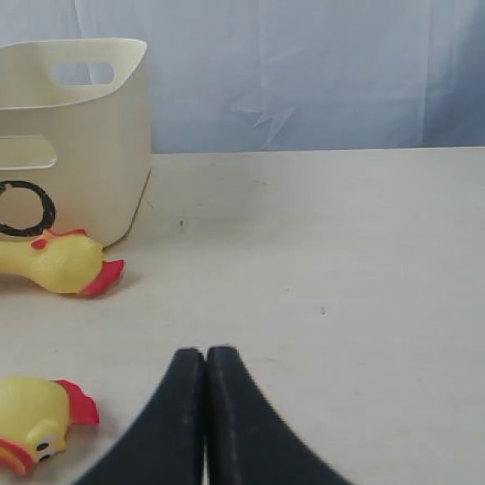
Say whether the smaller chicken seen at 12,423 is less than 35 centimeters from the pincer tips.

Yes

